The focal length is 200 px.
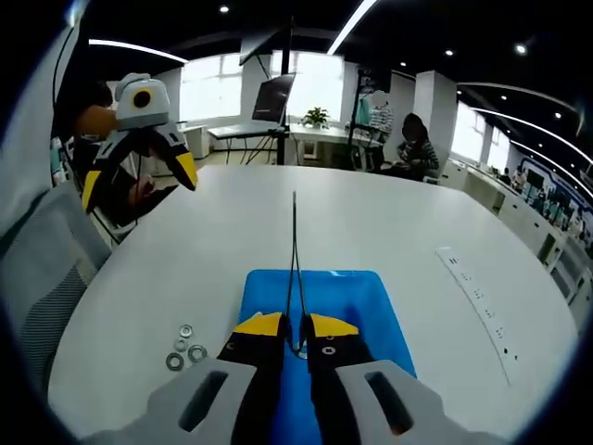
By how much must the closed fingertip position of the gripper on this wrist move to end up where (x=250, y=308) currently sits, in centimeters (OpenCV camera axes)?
(-4.1, 0.3, 1.7)

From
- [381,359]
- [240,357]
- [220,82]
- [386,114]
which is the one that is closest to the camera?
[240,357]

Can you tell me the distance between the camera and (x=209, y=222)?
0.319 metres

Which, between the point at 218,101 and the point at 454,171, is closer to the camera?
the point at 454,171

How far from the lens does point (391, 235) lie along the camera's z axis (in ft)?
1.073

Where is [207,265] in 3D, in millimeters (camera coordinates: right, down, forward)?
(-119, 52, 234)

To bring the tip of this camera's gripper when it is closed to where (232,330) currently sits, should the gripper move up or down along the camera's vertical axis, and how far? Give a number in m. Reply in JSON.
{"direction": "down", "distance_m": 0.039}

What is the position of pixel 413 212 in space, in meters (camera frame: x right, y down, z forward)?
(0.286, -0.033, 0.422)

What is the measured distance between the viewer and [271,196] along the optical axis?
1.403 feet

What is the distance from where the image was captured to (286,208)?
384mm

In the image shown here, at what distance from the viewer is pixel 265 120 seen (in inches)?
29.85

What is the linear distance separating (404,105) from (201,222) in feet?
15.808

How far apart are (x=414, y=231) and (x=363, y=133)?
6.179ft

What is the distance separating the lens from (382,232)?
336 millimetres

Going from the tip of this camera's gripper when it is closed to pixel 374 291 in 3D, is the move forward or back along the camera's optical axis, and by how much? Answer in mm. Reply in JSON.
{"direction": "forward", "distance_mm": 39}

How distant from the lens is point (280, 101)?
2.165ft

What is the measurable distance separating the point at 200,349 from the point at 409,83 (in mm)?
5198

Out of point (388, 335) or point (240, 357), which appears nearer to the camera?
point (240, 357)

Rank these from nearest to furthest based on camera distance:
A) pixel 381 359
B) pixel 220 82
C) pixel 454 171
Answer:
pixel 381 359, pixel 454 171, pixel 220 82

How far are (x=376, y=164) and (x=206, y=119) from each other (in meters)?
3.834

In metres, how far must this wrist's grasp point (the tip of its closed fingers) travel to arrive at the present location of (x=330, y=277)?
0.056

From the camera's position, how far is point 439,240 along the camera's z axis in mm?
324

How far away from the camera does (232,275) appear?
22.5 centimetres

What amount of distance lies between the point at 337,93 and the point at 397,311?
4.427 metres

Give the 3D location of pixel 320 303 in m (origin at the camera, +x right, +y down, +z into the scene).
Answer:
(0.023, 0.079, 0.188)

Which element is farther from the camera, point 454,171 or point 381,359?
point 454,171

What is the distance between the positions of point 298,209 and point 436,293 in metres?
0.288
